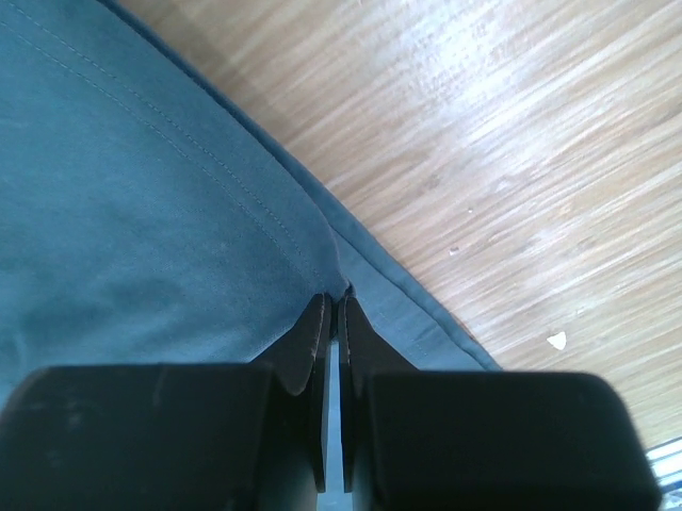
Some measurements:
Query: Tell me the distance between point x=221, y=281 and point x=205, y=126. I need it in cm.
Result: 6.8
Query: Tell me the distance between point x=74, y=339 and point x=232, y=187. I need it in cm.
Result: 11.5
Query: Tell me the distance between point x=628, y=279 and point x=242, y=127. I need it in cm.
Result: 18.9
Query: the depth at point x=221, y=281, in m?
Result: 0.181
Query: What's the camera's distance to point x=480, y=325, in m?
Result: 0.209
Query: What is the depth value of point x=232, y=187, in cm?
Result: 15.8
